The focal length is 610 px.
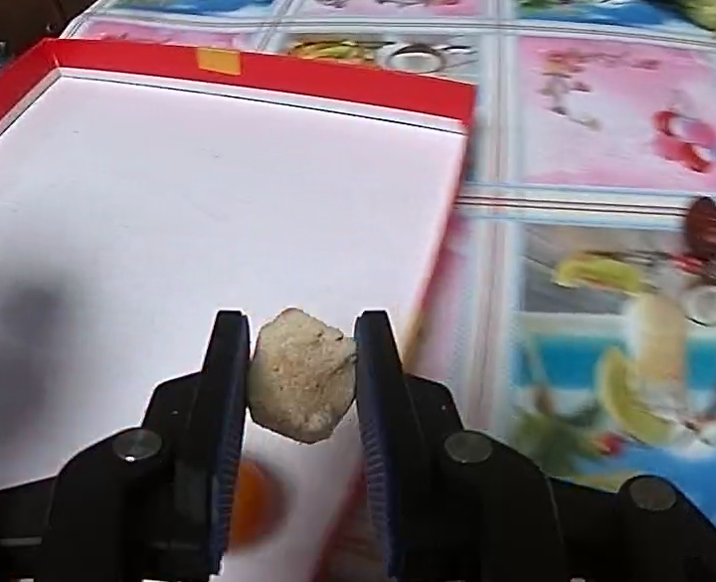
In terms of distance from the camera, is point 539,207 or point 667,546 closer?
point 667,546

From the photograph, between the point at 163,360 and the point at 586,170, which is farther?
the point at 586,170

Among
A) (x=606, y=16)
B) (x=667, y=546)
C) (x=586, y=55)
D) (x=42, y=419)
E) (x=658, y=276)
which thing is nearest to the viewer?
(x=667, y=546)

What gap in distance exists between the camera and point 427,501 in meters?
0.07

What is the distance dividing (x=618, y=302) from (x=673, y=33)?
0.21m

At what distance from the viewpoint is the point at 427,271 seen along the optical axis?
0.666 ft

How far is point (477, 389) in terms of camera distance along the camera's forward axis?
0.20 metres

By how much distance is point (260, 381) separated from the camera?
0.12m

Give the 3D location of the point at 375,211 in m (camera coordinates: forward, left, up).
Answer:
(0.240, -0.007, 0.031)

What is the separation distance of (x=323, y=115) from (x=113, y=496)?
233 mm

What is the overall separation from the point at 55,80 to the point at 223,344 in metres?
0.29

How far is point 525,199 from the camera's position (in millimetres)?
243

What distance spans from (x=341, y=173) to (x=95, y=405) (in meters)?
0.14

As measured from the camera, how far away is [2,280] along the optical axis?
22.4cm

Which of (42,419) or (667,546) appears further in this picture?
(42,419)

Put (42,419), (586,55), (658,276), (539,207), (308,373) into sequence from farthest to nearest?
(586,55) → (539,207) → (658,276) → (42,419) → (308,373)

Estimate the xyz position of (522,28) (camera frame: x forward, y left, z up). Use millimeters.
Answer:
(322, -98, 147)

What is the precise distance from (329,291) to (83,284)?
0.10 m

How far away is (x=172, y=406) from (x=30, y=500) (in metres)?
0.03

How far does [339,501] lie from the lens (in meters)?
0.17

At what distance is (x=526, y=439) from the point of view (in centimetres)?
18.3

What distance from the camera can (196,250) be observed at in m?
0.23

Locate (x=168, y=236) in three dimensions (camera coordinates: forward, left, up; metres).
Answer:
(0.236, 0.075, 0.021)
